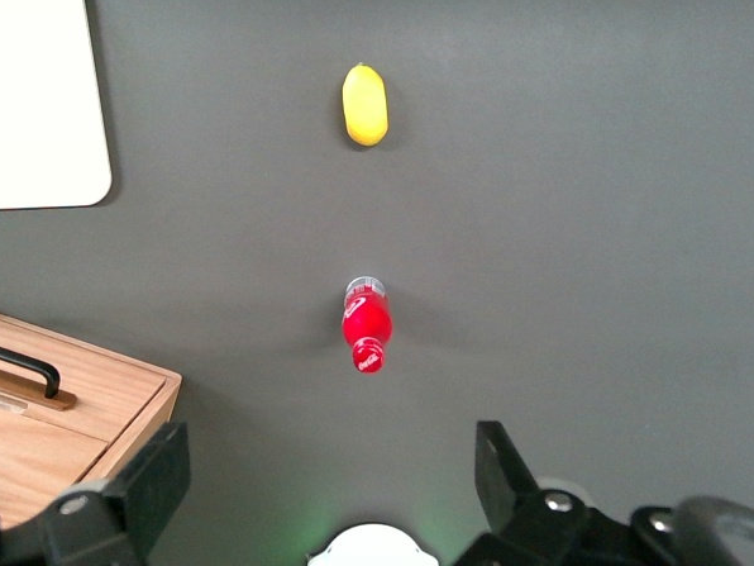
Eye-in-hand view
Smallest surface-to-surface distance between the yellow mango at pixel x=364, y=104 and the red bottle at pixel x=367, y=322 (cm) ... 16 cm
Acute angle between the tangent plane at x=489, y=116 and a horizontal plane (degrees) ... 0°
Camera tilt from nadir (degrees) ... 15°
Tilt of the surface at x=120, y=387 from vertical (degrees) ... 2°
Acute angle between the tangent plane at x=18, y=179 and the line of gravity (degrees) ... 90°
